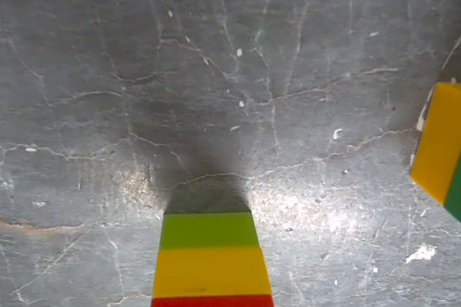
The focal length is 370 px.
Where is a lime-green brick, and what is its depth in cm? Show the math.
Location: (225, 229)
Endpoints: (162, 231), (255, 229)
Span in pixels = √((255 - 162)² + (231 - 229)²) = 93 px
Actual span ≈ 3.0 cm
Distance from the camera = focal length × actual span / span in pixels = 370 × 3.0 / 93 = 11.9 cm
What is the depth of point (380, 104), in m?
0.115
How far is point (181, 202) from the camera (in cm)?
12.6
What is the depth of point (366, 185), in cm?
12.7
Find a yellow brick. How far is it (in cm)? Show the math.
Location: (192, 272)
Endpoints: (155, 273), (266, 270)
Span in pixels = √((266 - 155)² + (273 - 270)²) = 111 px
Actual span ≈ 3.1 cm
Distance from the camera = focal length × actual span / span in pixels = 370 × 3.1 / 111 = 10.3 cm
